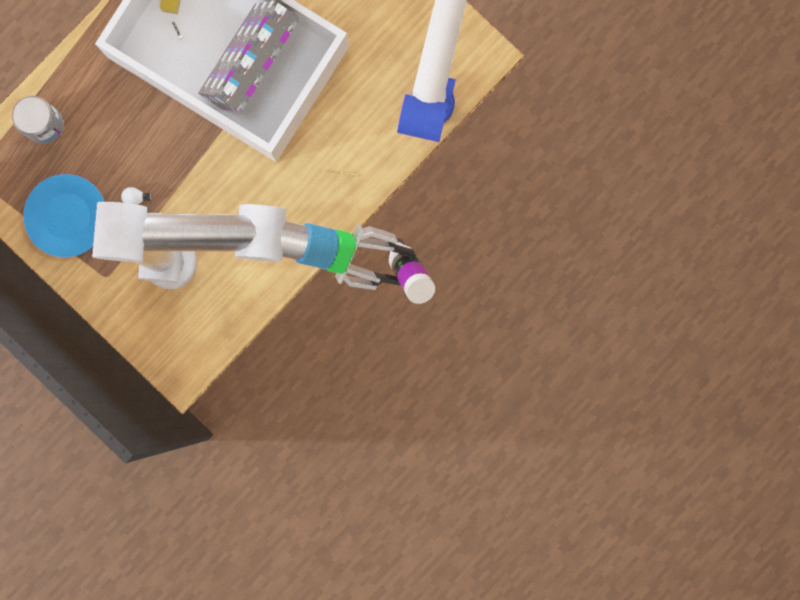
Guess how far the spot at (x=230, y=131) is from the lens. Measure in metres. About 2.91 m
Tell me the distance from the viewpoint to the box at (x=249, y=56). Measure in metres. About 2.80 m
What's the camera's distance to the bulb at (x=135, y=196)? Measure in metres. About 2.92 m
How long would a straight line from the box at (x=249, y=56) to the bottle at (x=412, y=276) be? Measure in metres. About 0.57 m
